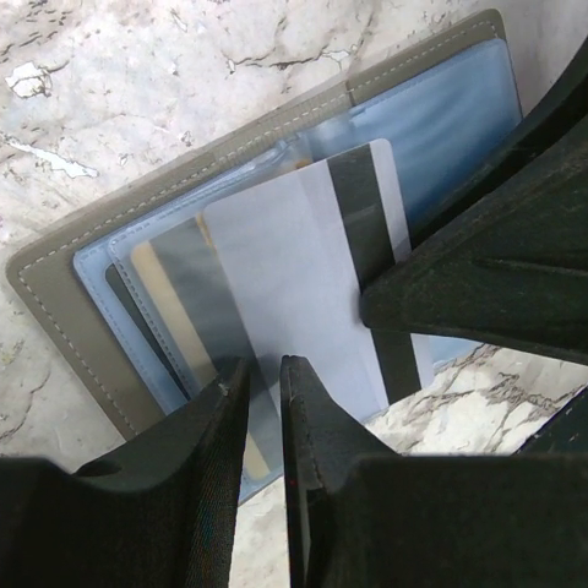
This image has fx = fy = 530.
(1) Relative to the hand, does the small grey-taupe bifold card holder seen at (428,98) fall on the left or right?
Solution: right
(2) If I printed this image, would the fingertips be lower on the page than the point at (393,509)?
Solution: no
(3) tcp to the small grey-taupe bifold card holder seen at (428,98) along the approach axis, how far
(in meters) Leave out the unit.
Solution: 0.065
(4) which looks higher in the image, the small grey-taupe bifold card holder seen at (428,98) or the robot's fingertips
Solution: the small grey-taupe bifold card holder seen at (428,98)
